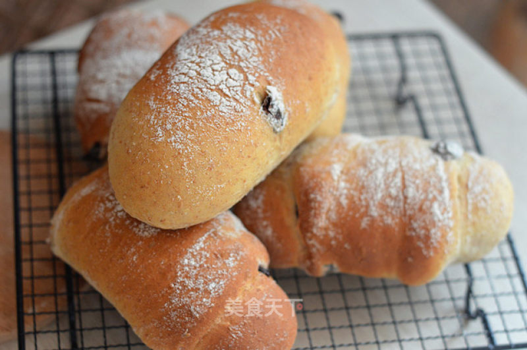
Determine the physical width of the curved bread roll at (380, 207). Probably around 7 cm.
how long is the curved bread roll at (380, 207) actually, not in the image About 14 cm.
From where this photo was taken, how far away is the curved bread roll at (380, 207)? The camera is 44 cm from the curved bread roll at (380, 207).
